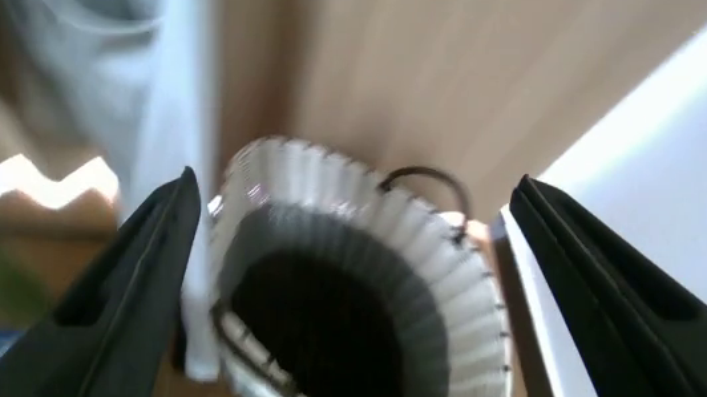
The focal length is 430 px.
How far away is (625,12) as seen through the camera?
2.278 ft

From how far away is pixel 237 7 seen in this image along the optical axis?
610 millimetres

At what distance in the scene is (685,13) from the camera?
69.7 centimetres

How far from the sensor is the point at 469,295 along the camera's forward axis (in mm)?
680
